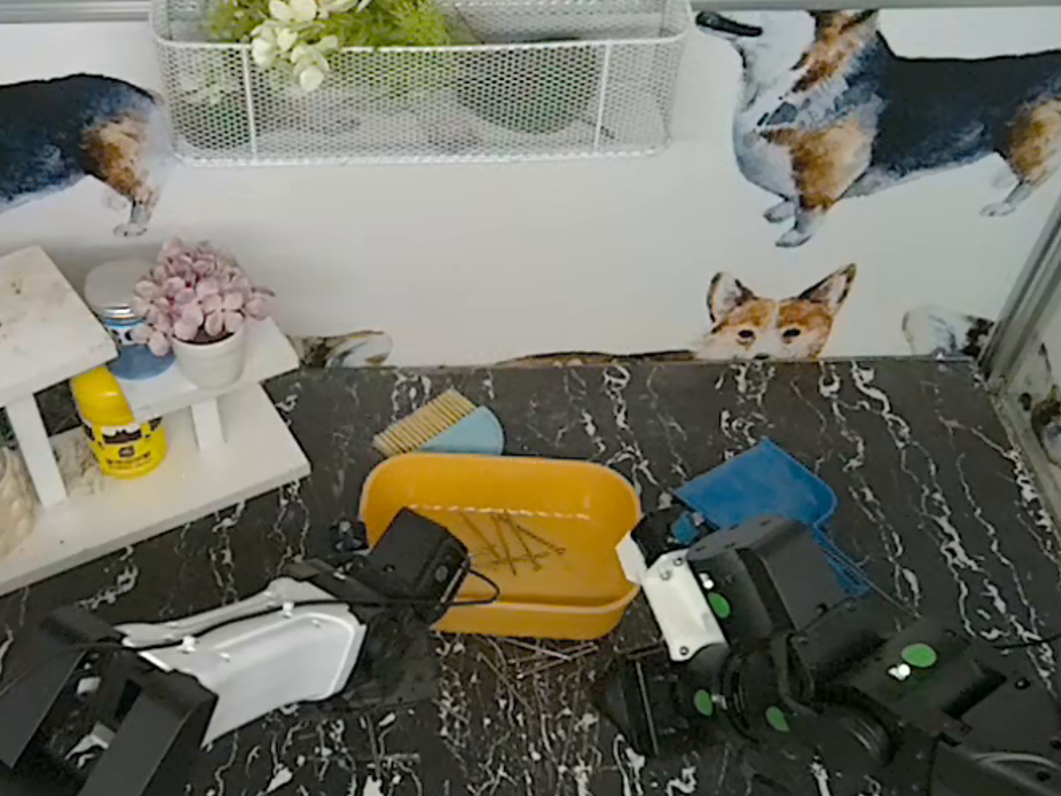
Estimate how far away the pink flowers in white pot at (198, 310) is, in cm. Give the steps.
Opposite edges: (164, 359), (232, 260)
Actual span ~ 9.5 cm
Span in the image = sqrt((232 - 164)**2 + (359 - 260)**2) = 120 px
Focal length ~ 1200 px
Distance from the camera = focal length * actual span / span in the image = 1200 * 9.5 / 120 = 95.0 cm
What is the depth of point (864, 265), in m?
1.199
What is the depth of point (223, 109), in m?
0.893
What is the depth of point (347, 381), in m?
1.233
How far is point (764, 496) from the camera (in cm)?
114.6
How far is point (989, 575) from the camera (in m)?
1.082
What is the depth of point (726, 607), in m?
0.646
